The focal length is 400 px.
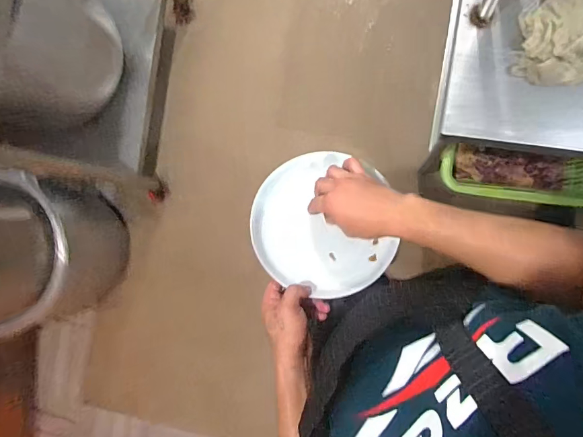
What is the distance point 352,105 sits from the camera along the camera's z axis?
1.488 metres

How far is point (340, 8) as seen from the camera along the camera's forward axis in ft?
4.895

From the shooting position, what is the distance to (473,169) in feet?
3.835

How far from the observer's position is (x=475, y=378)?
0.248m

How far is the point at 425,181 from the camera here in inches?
54.14

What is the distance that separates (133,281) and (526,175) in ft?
4.848

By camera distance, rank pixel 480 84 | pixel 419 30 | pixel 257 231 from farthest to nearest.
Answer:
pixel 419 30, pixel 480 84, pixel 257 231

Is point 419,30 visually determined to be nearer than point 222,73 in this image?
Yes

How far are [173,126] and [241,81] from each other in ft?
1.032

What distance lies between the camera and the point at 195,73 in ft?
5.147

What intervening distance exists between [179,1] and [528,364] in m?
1.664

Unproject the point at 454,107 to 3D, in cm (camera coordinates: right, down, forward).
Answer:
(28.9, -19.7, 67.8)

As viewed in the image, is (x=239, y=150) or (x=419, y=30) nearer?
(x=419, y=30)

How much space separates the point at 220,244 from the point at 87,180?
20.74 inches

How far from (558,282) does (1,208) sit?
1.314 m

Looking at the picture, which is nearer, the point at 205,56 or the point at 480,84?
the point at 480,84

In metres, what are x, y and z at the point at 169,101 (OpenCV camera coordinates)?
(-0.454, -0.439, 1.543)

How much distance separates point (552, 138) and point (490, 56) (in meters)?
0.367

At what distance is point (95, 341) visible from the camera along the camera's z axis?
5.387 feet

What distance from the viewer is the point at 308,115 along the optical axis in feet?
5.076

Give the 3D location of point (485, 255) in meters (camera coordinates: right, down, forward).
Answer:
(0.228, 0.044, 0.447)

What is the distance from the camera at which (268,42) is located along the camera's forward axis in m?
1.570

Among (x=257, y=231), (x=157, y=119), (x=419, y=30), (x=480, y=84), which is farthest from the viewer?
(x=157, y=119)
